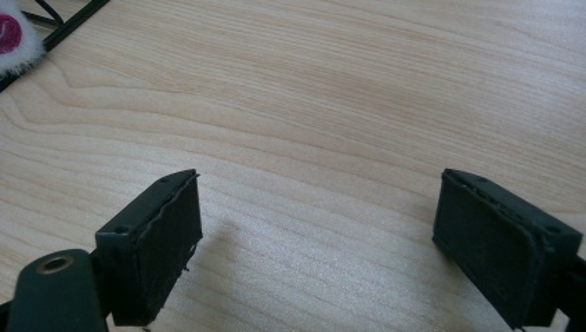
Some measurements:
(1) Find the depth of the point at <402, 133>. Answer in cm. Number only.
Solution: 12.1
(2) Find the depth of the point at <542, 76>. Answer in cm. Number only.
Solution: 12.9
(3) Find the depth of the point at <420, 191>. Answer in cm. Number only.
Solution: 10.8
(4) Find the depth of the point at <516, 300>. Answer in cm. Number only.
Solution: 6.2
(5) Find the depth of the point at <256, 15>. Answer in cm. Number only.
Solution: 16.6
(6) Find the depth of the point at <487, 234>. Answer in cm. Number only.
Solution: 6.8
